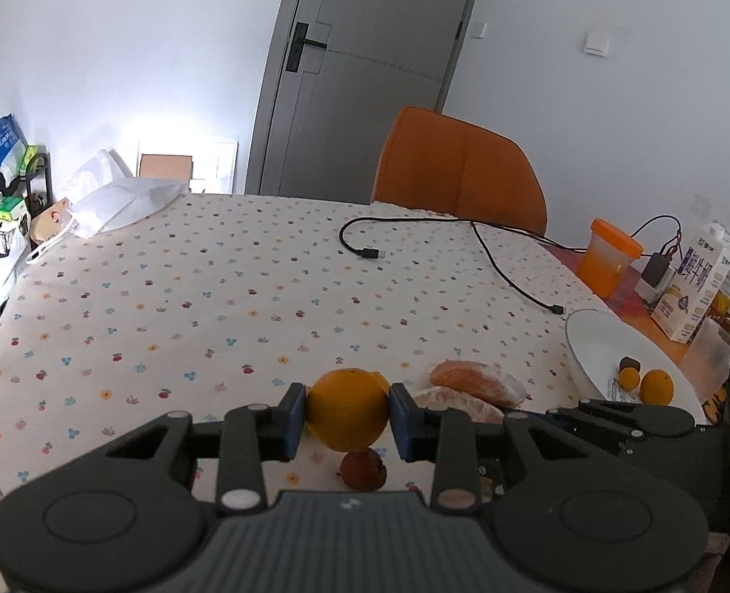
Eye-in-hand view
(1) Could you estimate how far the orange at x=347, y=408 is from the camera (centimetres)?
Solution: 13
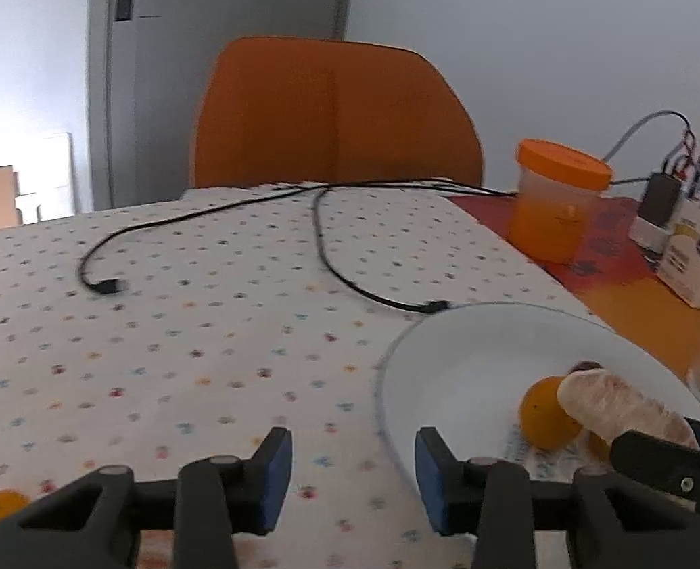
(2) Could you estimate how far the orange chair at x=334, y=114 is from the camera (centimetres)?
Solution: 76
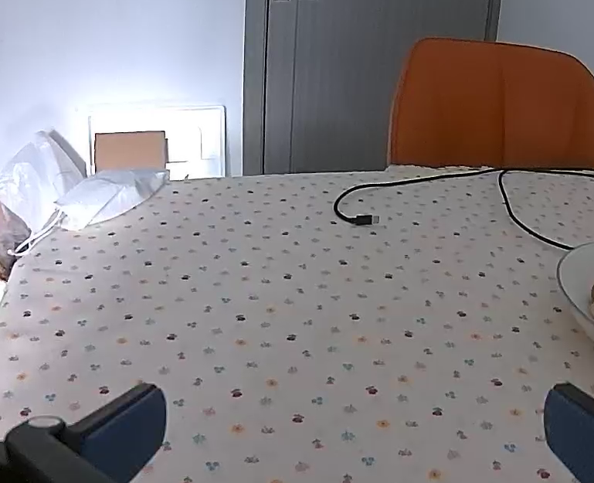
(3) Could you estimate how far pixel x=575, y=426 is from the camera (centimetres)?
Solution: 11
